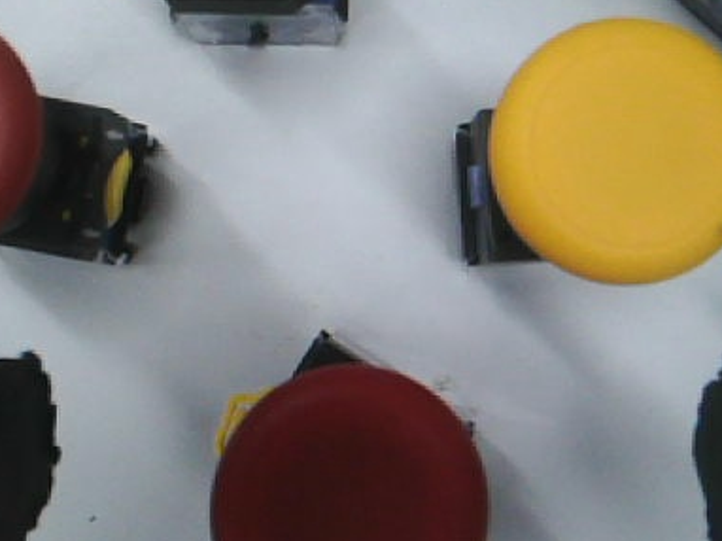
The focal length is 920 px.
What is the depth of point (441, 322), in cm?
20.2
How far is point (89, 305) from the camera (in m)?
0.202
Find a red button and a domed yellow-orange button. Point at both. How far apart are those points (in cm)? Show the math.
Red button: at (348, 494), depth ≈ 12.7 cm
Domed yellow-orange button: at (626, 140), depth ≈ 13.0 cm
Offset in the image plane ≈ 6.2 cm
Depth offset = 13.0 − 12.7 = 0.3 cm
Distance = √(offset in the image plane² + depth offset²) = √(6.2² + 0.3²) = 6.2 cm
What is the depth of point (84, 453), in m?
0.199
